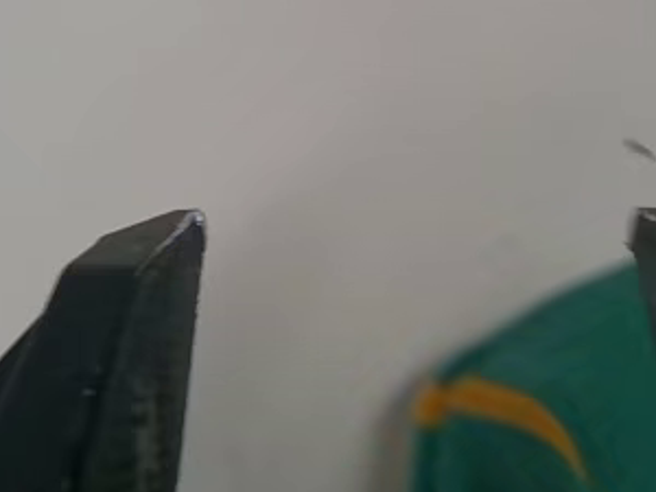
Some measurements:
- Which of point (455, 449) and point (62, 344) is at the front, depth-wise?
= point (62, 344)
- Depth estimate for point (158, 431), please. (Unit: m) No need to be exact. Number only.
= 0.08
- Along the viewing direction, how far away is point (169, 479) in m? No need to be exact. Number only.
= 0.08
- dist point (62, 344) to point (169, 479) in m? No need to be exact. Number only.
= 0.02
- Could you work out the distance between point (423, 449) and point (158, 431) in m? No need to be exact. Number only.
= 0.06
